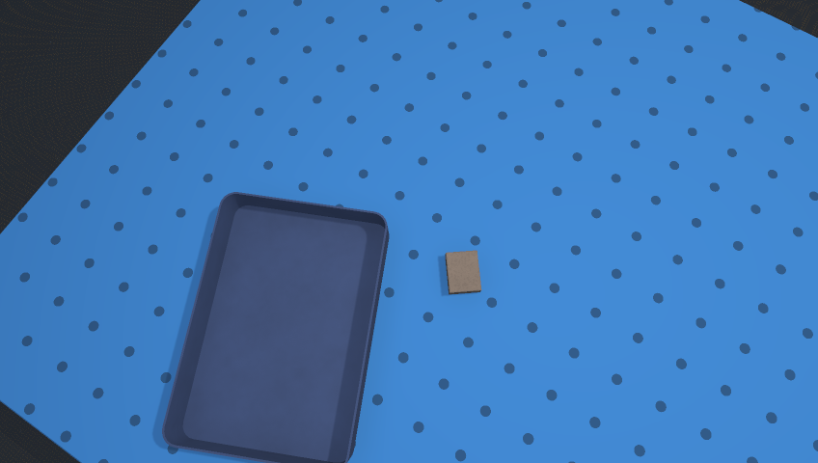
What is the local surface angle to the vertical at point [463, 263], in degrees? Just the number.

90

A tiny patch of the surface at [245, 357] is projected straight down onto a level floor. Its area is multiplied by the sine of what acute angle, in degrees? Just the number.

90

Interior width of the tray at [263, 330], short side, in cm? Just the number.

21

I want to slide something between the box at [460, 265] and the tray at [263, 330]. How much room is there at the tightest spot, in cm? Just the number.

8

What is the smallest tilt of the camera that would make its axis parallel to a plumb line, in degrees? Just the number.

15

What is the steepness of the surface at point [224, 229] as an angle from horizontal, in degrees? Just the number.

90

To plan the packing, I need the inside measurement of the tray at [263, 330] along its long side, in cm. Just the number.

30

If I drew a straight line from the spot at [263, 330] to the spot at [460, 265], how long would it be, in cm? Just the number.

26

